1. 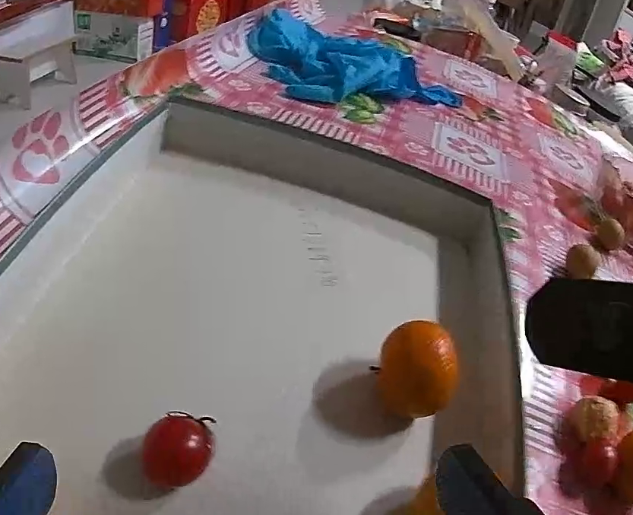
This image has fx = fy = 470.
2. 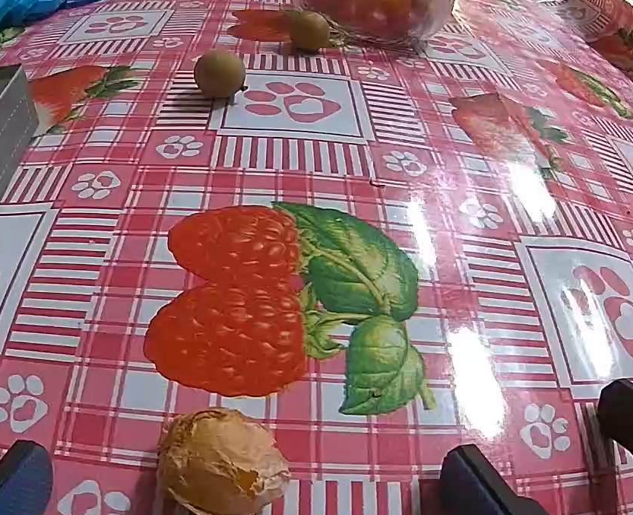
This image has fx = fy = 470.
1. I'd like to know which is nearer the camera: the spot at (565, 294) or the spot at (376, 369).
spot at (376, 369)
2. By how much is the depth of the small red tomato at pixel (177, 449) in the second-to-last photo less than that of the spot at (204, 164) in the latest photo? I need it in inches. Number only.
2
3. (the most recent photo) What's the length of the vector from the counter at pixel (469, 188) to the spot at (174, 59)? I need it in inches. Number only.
7
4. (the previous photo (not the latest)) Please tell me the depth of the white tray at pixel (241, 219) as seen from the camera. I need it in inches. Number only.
10
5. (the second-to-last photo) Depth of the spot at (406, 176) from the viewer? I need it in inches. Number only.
11
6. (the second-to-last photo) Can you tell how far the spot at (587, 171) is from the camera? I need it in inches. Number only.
19
